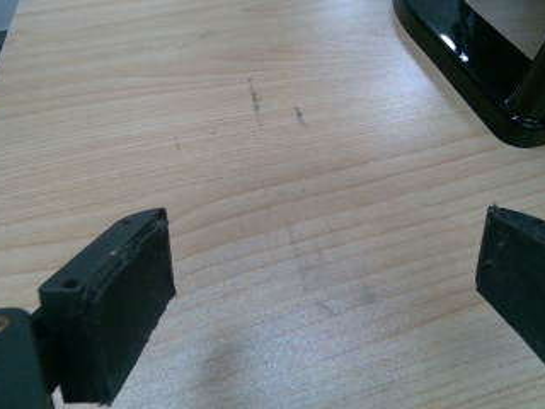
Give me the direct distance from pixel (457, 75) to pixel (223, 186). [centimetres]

13.8 centimetres or so.

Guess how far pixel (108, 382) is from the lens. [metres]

Somewhere near 0.069 metres.

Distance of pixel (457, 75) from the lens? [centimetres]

Roughly 19.3 centimetres.

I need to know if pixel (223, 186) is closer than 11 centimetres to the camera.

No

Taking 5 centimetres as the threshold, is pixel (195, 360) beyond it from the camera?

Yes

